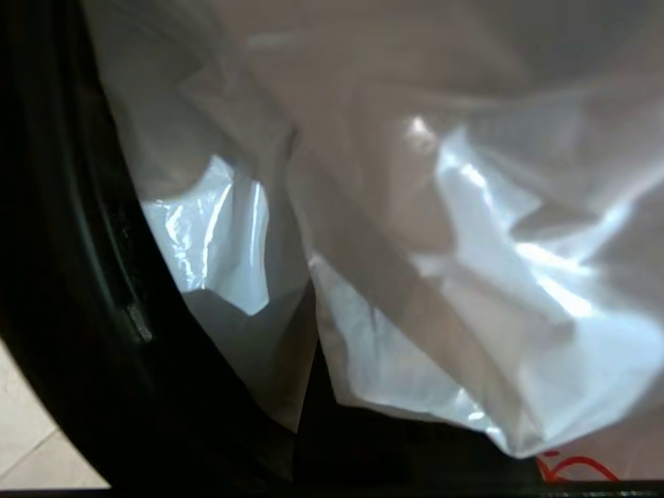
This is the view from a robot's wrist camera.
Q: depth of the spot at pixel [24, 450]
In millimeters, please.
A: Close to 339 millimetres.
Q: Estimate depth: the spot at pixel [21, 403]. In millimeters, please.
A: Estimated at 324 millimetres.
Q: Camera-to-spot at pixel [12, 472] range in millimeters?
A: That's 340 millimetres.
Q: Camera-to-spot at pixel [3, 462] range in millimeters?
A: Estimated at 335 millimetres.
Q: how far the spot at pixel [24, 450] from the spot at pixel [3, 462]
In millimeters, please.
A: Approximately 15 millimetres.
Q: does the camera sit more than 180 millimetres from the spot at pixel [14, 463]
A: Yes
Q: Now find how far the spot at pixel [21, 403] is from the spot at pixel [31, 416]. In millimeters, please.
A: It comes to 15 millimetres.
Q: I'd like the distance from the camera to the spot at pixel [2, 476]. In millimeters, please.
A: It's roughly 337 millimetres from the lens.
